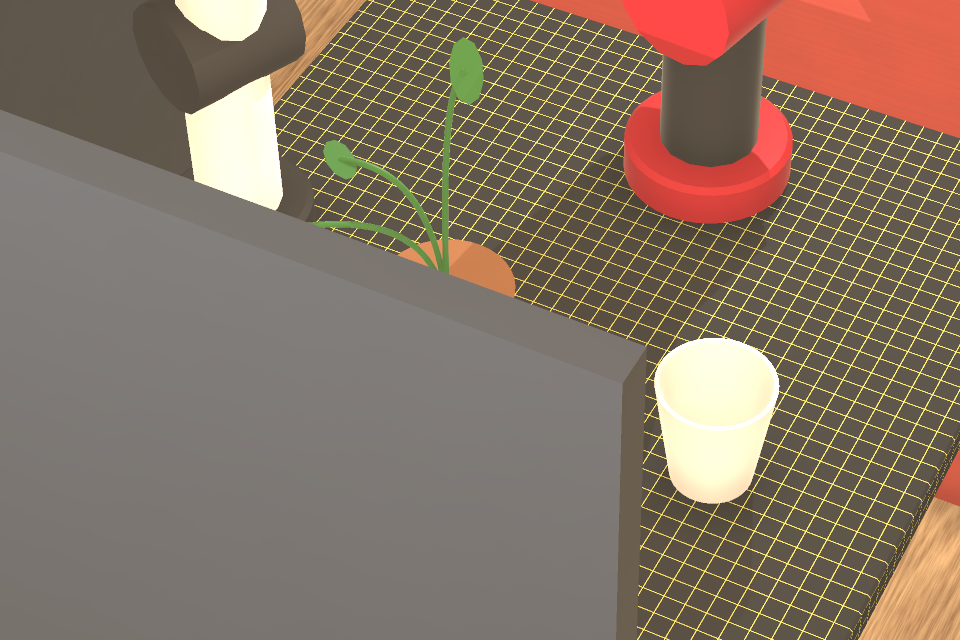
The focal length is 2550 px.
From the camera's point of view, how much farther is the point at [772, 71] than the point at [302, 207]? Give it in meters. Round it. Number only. 0.5
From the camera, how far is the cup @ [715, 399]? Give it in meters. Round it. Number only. 1.6
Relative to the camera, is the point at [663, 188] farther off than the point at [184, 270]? Yes
